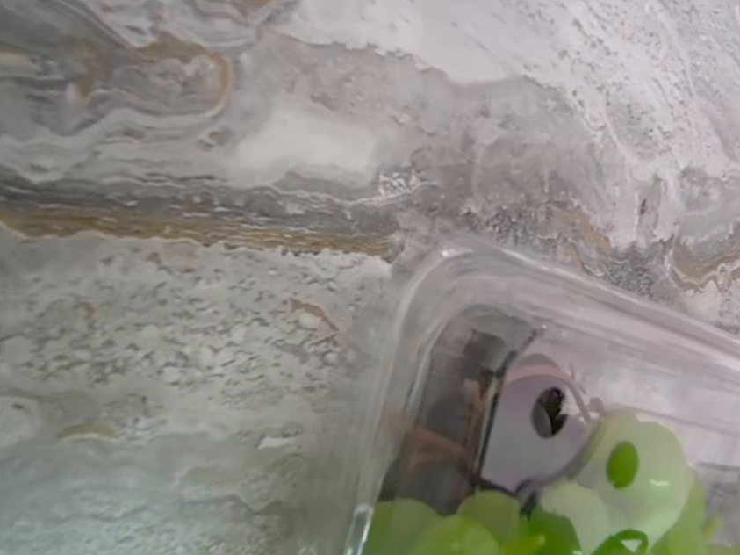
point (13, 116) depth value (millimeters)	130
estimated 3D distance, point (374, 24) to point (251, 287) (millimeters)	68
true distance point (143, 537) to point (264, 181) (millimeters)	80
